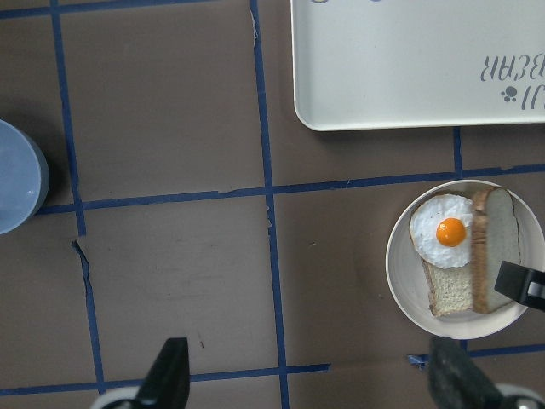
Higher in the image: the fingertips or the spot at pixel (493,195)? the spot at pixel (493,195)
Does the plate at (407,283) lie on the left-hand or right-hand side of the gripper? right
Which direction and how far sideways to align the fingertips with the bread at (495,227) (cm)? right 25.7
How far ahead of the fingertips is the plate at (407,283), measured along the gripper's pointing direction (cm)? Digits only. 33.3
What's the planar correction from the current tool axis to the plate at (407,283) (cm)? right 15.2, down 7.8
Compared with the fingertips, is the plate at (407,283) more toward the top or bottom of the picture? top
